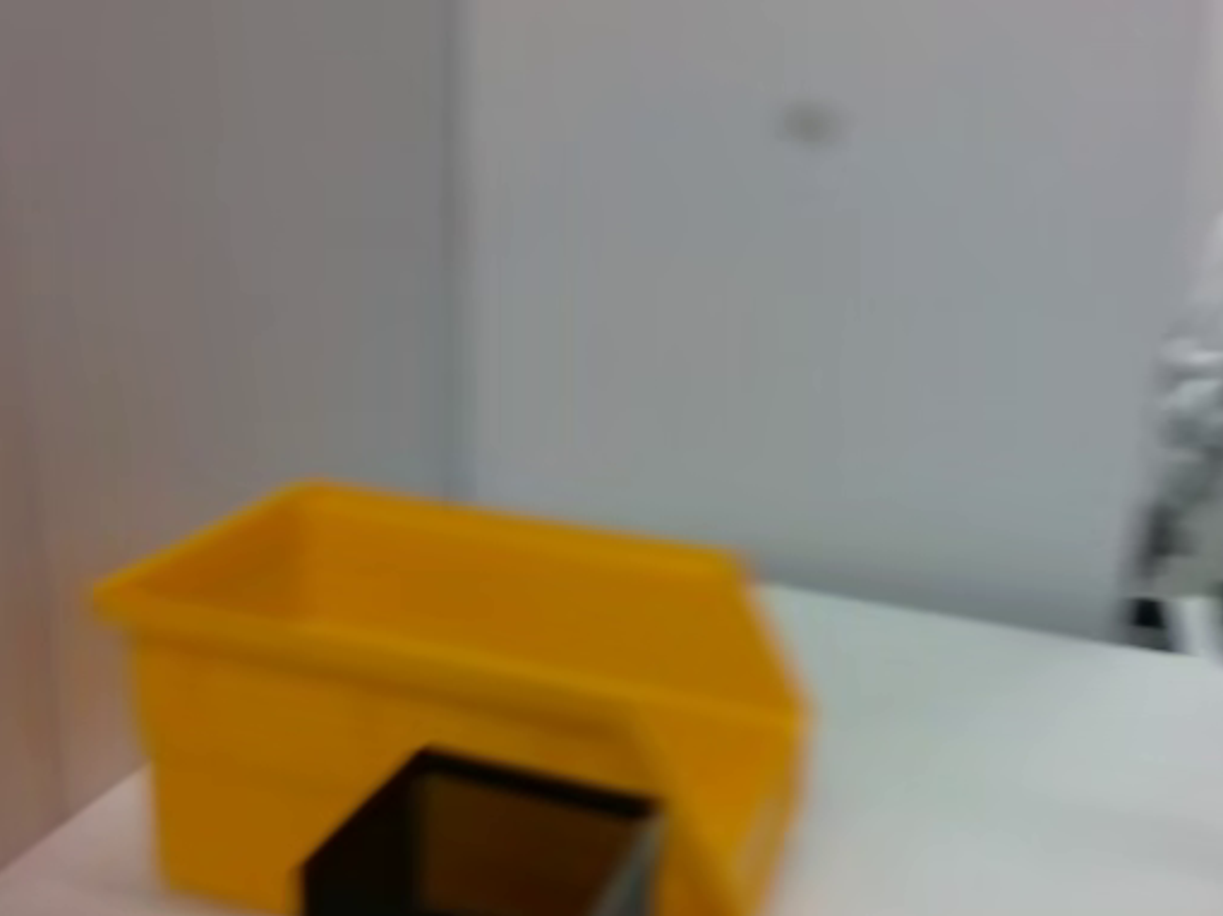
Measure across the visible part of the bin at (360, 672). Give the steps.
Actual size ≈ 23.6 cm
Edge pixels: (130, 653), (793, 795)
Size in the image = sqrt((793 - 130)^2 + (795 - 653)^2) = 678 px
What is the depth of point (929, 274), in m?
0.817
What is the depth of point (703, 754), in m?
0.562
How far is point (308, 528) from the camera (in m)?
0.590
